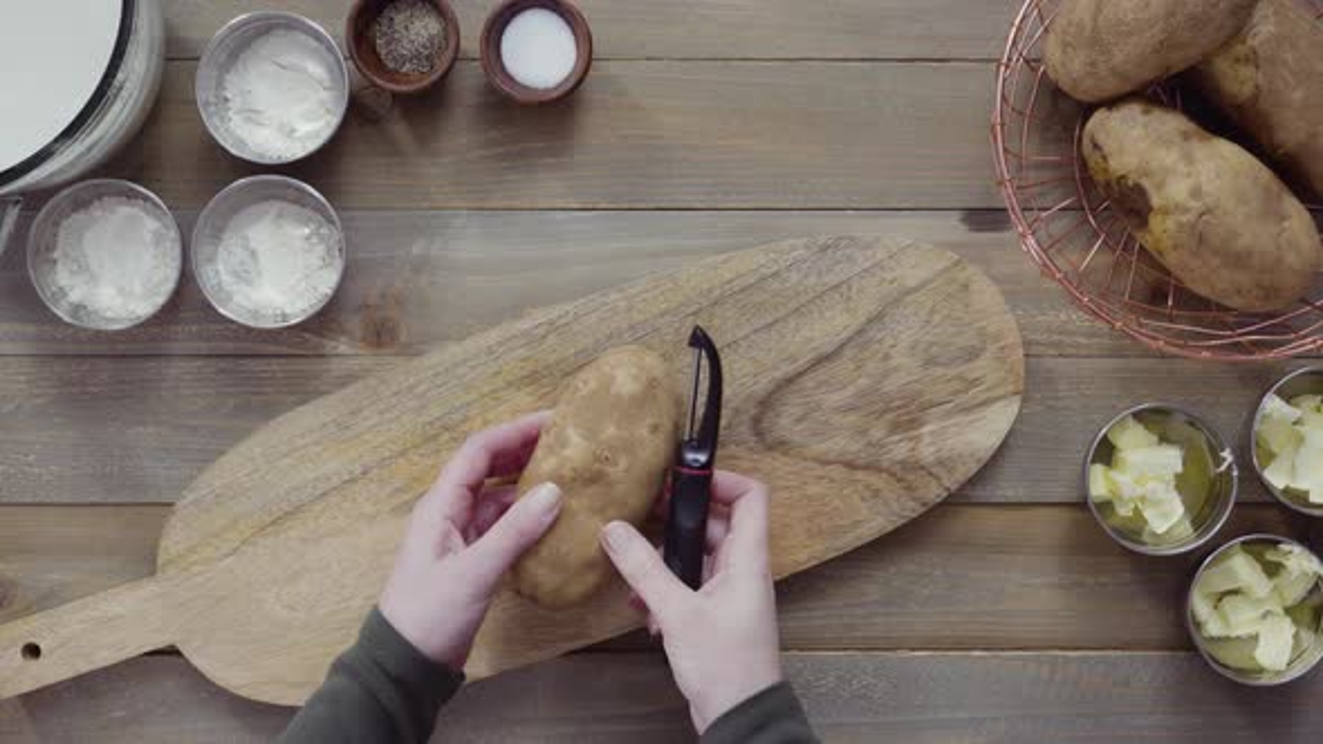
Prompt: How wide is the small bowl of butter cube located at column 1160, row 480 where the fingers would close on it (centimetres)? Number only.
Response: 7.7

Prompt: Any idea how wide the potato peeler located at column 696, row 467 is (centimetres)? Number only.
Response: 1.8

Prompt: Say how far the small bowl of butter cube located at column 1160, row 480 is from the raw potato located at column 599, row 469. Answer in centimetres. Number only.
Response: 29.7

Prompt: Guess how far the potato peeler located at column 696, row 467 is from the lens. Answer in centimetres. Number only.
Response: 75.6

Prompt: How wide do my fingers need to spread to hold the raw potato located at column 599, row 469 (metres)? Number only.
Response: 0.061

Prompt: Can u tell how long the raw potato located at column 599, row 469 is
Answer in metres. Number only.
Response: 0.129

